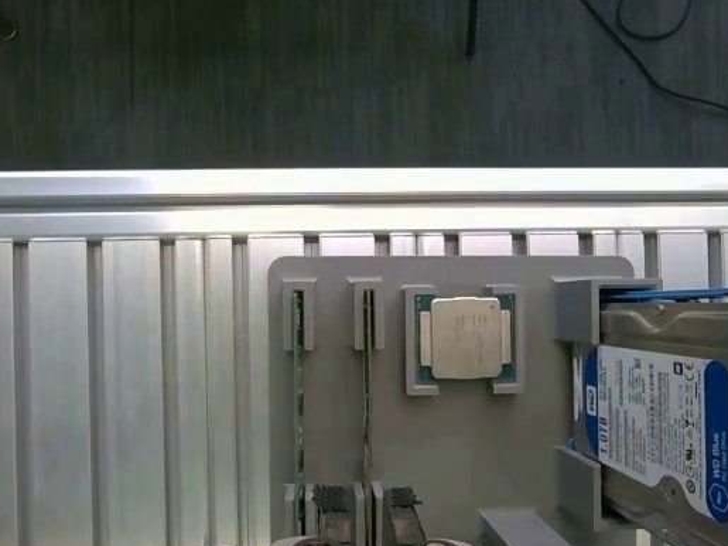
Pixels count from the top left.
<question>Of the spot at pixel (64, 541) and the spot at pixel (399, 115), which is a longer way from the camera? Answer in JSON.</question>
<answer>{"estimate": "spot at pixel (399, 115)"}</answer>
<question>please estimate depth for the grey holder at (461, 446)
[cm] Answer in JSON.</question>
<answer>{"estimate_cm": 30.6}</answer>
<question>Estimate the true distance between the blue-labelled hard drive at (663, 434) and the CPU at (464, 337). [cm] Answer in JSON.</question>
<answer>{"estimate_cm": 10.1}</answer>
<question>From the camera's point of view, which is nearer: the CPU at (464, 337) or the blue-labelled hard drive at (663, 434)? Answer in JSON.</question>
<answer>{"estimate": "blue-labelled hard drive"}</answer>
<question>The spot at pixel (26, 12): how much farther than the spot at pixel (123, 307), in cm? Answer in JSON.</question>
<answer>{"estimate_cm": 80.6}</answer>
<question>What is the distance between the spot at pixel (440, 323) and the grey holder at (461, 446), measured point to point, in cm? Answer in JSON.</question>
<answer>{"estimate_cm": 7.1}</answer>
